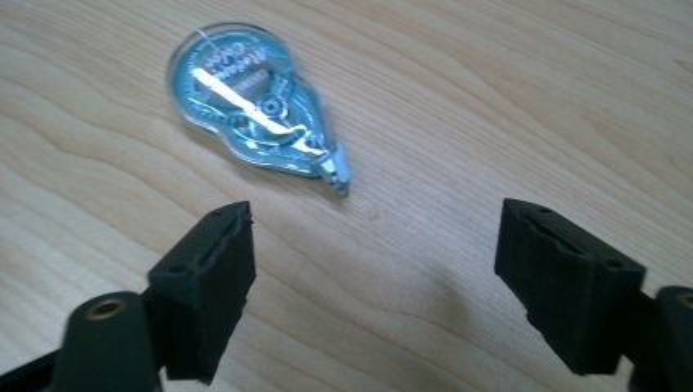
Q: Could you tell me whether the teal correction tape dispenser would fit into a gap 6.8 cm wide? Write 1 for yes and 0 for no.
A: 1
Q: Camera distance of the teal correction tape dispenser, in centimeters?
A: 13.3
